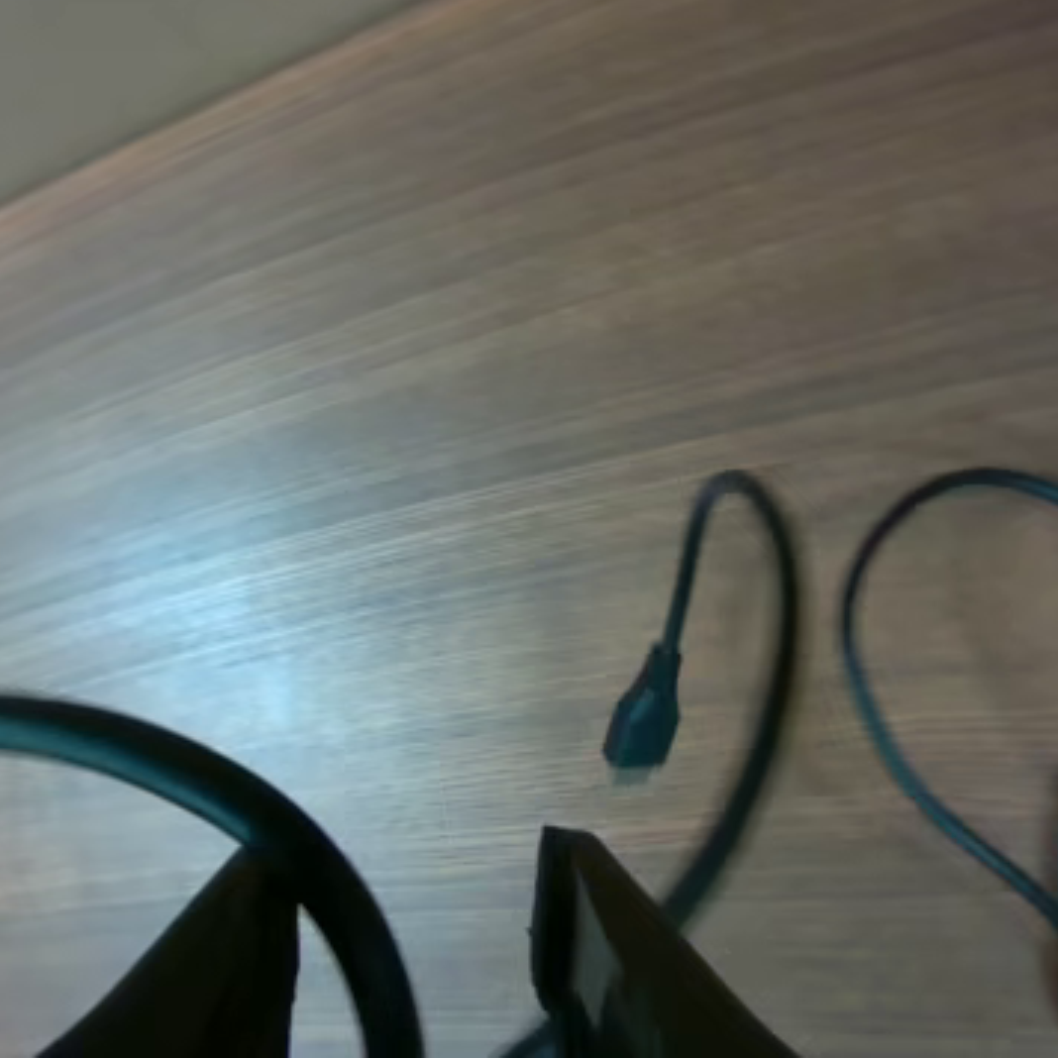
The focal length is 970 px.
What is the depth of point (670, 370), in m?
0.38
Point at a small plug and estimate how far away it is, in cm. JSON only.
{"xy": [640, 732], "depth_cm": 37.0}
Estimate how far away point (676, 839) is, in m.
0.36
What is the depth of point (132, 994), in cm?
6.2
